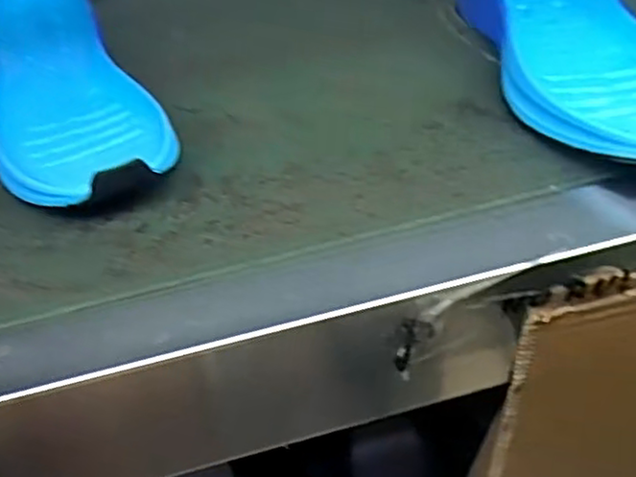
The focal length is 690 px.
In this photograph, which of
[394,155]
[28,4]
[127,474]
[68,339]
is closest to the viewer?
[68,339]

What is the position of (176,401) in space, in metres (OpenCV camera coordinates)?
(-0.156, 0.179, 0.751)

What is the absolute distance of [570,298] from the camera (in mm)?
343

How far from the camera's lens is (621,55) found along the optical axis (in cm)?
41.6

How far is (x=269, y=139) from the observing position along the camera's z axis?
15.67 inches

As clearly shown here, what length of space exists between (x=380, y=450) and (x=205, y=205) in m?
0.441

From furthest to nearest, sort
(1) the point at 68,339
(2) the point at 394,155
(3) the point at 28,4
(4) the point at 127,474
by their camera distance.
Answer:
(4) the point at 127,474
(3) the point at 28,4
(2) the point at 394,155
(1) the point at 68,339

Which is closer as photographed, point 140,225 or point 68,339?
point 68,339

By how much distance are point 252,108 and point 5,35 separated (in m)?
0.172

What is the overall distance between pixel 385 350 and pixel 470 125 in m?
0.366

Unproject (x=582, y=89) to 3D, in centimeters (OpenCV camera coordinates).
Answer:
(14.5, -8.2, 40.1)

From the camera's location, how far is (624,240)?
0.333 metres

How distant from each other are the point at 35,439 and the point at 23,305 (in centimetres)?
45.9

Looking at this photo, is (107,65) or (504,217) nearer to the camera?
(504,217)

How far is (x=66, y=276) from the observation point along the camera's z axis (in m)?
0.323

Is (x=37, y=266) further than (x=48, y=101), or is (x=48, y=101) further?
(x=48, y=101)

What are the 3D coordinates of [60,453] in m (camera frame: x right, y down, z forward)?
(-0.272, 0.228, 0.711)

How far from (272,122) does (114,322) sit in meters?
0.166

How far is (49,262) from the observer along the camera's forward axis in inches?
13.00

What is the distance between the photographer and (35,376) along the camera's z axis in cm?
27.3

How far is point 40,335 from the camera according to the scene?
29.2 centimetres

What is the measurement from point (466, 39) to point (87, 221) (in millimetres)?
273

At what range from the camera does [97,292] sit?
31.6 centimetres
